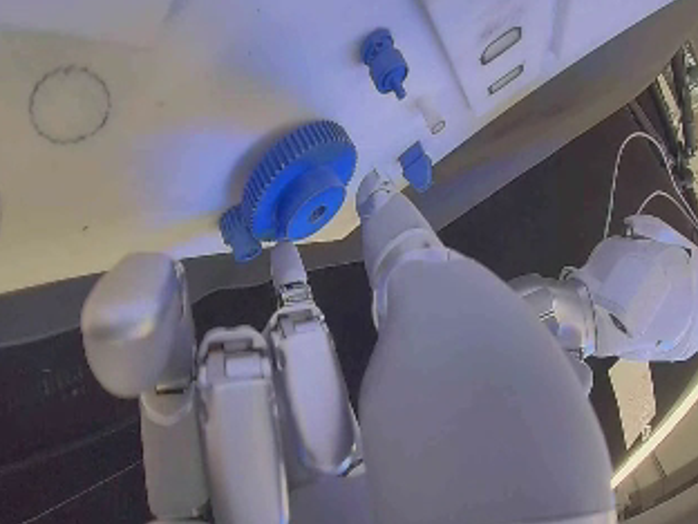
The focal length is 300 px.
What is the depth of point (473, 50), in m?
0.12
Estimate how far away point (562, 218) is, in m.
0.70
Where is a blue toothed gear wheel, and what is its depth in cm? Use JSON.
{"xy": [307, 182], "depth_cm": 13.3}
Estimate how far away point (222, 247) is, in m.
0.18
